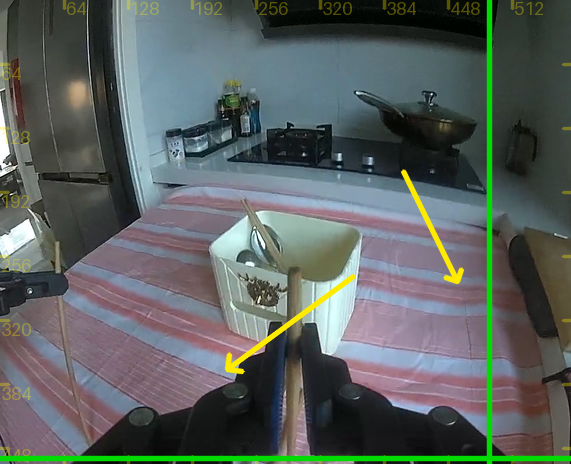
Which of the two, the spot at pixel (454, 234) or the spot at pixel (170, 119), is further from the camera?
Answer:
The spot at pixel (170, 119)
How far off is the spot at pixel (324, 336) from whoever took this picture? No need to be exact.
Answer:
33 centimetres
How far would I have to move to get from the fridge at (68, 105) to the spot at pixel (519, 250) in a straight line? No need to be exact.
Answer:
147 centimetres
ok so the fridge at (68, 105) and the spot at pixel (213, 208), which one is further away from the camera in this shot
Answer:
The fridge at (68, 105)
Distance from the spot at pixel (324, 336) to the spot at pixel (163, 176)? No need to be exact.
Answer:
81 centimetres
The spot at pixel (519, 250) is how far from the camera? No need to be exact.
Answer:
45 centimetres
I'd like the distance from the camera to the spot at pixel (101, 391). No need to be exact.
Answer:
30 centimetres
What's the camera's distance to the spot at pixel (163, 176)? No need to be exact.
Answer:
94 centimetres
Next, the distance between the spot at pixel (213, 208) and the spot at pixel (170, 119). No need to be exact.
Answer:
46 centimetres
